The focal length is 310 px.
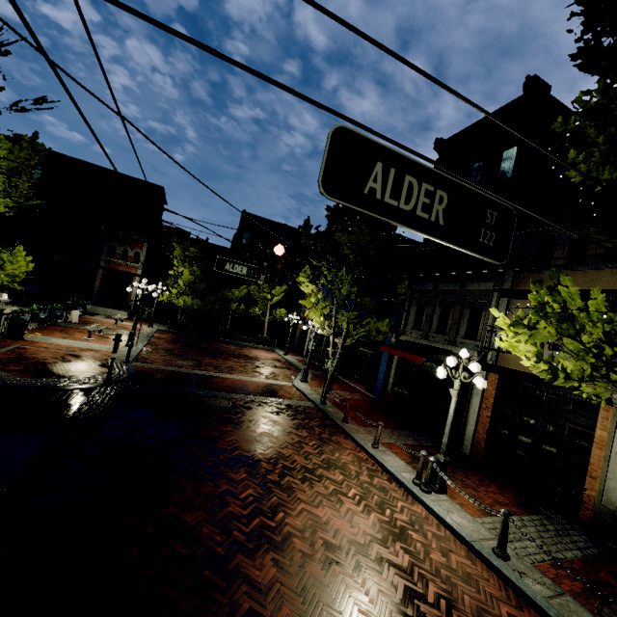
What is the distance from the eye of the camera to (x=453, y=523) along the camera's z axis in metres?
6.55

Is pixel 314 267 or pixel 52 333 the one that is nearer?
pixel 52 333

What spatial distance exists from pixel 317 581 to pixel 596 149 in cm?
830

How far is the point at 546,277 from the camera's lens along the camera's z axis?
1055 cm

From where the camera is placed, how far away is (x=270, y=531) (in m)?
5.36

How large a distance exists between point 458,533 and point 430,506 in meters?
0.80

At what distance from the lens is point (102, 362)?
12656mm

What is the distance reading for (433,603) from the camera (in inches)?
182

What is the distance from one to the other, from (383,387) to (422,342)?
353 cm

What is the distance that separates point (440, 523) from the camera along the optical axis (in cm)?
674

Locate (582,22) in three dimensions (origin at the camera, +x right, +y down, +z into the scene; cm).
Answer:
(462, -482, 520)

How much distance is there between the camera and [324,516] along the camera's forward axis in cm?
611

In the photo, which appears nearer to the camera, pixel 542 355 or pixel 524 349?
pixel 542 355

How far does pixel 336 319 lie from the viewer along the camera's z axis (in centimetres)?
1742

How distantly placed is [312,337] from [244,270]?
7.79 metres

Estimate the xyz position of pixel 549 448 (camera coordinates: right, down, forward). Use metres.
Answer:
(7.31, 4.26, 9.38)

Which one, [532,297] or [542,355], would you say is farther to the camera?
[532,297]

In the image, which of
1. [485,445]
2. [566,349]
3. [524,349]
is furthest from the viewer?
[485,445]

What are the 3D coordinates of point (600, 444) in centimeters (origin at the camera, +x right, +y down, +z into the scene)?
(766, 358, 810)

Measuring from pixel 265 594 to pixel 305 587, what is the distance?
1.96 ft

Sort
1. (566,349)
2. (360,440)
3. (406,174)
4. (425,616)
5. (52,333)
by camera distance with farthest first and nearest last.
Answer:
1. (52,333)
2. (360,440)
3. (566,349)
4. (425,616)
5. (406,174)

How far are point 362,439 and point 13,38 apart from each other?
12642 cm

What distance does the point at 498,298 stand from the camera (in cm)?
1174
